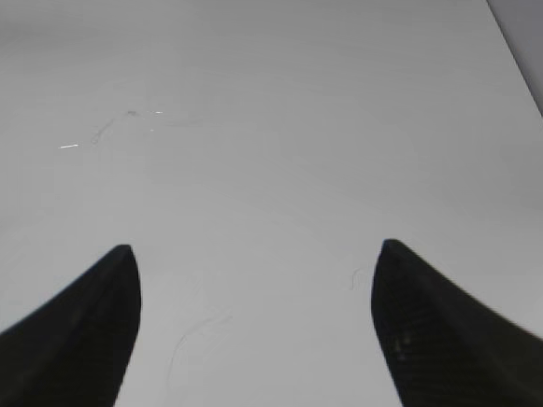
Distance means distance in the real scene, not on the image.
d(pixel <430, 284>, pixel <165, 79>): 0.42 m
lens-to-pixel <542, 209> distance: 0.39 m
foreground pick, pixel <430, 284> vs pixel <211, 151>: Pixel <430, 284>
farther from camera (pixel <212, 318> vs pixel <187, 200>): Pixel <187, 200>
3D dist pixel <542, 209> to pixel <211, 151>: 0.29 m
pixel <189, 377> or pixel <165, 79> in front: Pixel <189, 377>
